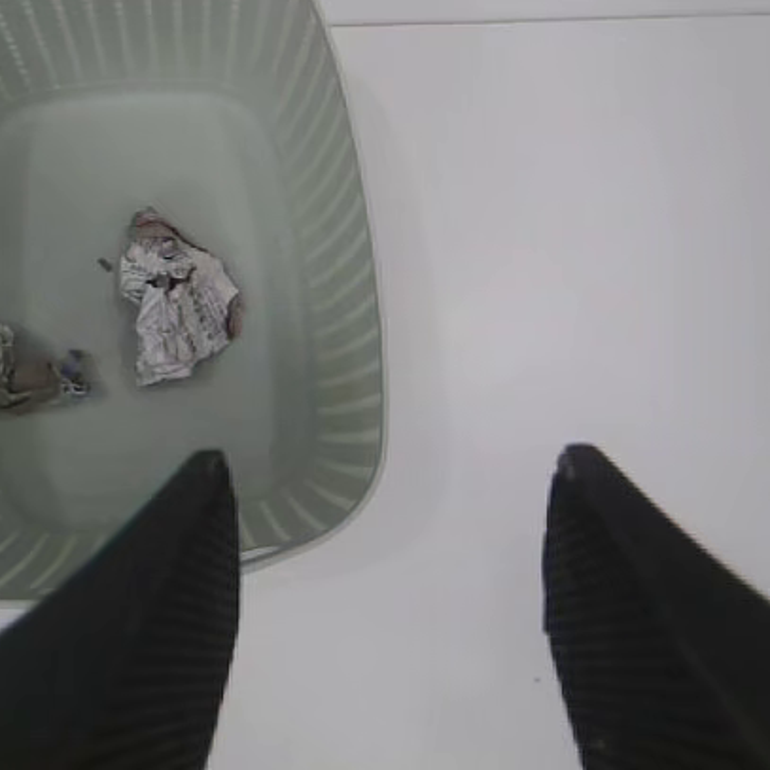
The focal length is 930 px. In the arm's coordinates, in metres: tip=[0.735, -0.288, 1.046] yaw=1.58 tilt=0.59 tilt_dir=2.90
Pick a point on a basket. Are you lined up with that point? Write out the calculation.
Basket: at (35, 103)
Spot straight below the gripper: (274, 433)
Gap right in the image ≈ -0.098 m
Gap up in the image ≈ 0.136 m
Image right, in the arm's axes = (cos(yaw), sin(yaw)) = (cos(1.58), sin(1.58)) = (-0.009, 1.000)
Image up, in the arm's axes = (-sin(yaw), cos(yaw)) = (-1.000, -0.009)
Move = gap right · image right + gap up · image up = -0.098 · (-0.009, 1.000) + 0.136 · (-1.000, -0.009) = (-0.135, -0.099) m
New position = tip + move = (0.735, -0.288) + (-0.135, -0.099) = (0.600, -0.387) m
Length of the move = √((-0.135)² + (-0.099)²) = 0.167 m
Lined up (within 0.02 m)? 0.167 ≥ 0.02, so no
